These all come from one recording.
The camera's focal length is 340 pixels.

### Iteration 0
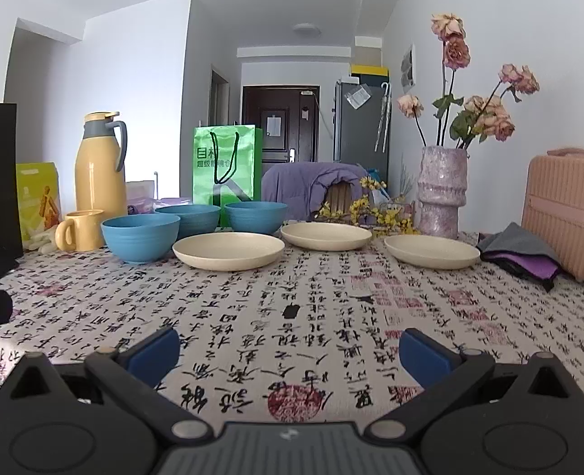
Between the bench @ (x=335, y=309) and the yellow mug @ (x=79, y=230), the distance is 541 mm.
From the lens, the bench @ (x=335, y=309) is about 398 mm away.
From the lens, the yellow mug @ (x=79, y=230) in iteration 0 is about 598 mm away.

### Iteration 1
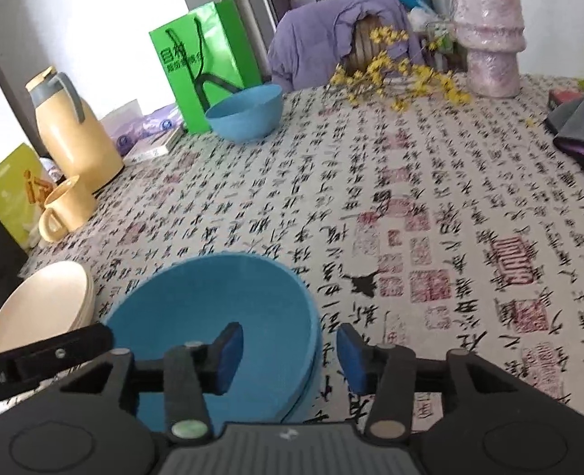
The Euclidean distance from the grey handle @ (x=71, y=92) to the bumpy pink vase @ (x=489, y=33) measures 792 mm.
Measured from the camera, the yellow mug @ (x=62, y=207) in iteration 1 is 531 mm away.

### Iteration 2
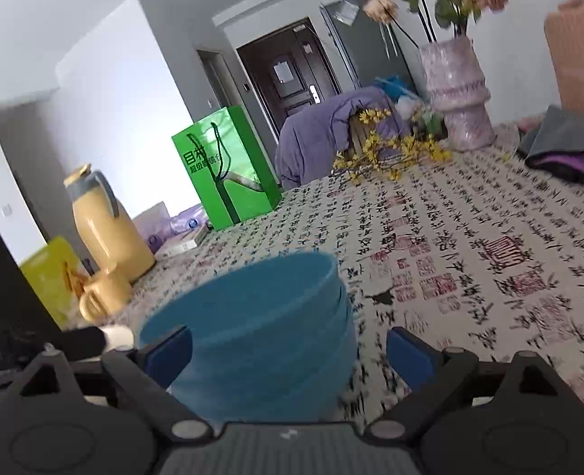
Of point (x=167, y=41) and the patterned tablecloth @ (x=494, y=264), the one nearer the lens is the patterned tablecloth @ (x=494, y=264).
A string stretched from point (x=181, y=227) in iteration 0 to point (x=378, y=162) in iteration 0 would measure 2997 mm.
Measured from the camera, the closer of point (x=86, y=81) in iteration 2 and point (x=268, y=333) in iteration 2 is point (x=268, y=333) in iteration 2.
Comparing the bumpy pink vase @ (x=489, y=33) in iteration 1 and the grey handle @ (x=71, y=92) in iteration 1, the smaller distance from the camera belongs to the bumpy pink vase.
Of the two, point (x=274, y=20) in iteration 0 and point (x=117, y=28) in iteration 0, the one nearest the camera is point (x=117, y=28) in iteration 0.
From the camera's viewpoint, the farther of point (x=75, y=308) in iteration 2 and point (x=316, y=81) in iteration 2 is point (x=316, y=81) in iteration 2.
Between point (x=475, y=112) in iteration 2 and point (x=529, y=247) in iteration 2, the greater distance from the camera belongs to point (x=475, y=112) in iteration 2.
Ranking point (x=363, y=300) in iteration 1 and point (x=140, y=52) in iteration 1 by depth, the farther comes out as point (x=140, y=52) in iteration 1.
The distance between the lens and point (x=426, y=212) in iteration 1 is 335 mm.
